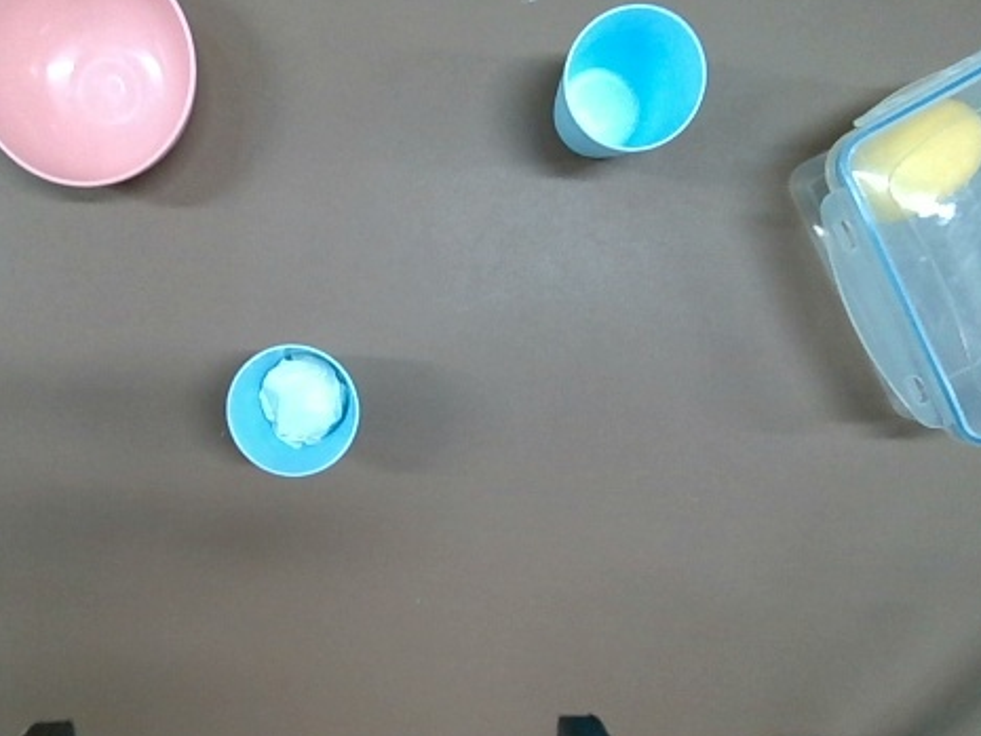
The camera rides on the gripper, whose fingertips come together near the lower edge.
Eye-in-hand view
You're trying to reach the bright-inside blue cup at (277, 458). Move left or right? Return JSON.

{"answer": "left"}

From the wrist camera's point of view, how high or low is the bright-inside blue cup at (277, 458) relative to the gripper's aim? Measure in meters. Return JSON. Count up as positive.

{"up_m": 0.001}

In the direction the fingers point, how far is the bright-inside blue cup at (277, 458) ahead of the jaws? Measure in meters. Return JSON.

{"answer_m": 0.359}

